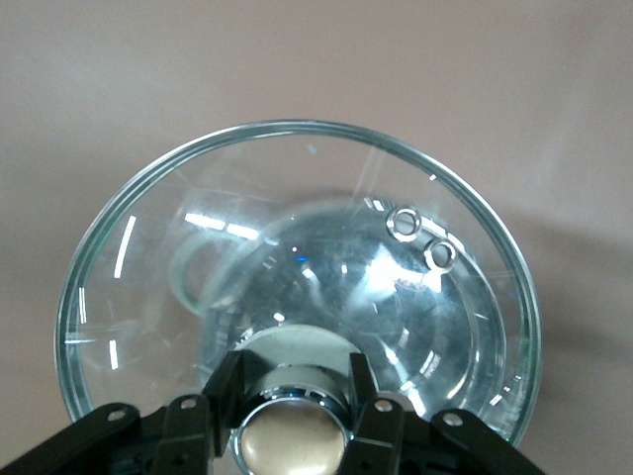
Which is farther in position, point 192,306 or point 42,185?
point 42,185

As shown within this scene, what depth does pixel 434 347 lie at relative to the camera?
0.785ft

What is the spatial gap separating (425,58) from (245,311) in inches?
12.34

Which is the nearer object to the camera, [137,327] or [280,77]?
[137,327]

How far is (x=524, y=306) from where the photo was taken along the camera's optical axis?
21.4cm

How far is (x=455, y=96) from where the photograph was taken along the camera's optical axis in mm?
393

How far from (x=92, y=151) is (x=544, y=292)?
50.8cm

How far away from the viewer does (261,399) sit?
13.4cm

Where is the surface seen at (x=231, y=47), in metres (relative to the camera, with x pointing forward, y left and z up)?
(0.385, 0.089, 0.197)

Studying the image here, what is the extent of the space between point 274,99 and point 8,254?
0.33 metres

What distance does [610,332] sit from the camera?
425mm

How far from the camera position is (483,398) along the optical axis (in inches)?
8.64

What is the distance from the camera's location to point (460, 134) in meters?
0.40

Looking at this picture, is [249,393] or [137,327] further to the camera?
[137,327]

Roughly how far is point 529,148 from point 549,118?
3.7 centimetres

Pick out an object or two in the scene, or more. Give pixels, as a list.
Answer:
- glass lid [298,228]

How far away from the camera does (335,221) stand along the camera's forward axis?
0.24 m

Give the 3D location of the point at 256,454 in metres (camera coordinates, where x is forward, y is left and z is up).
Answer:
(0.135, 0.022, -0.076)
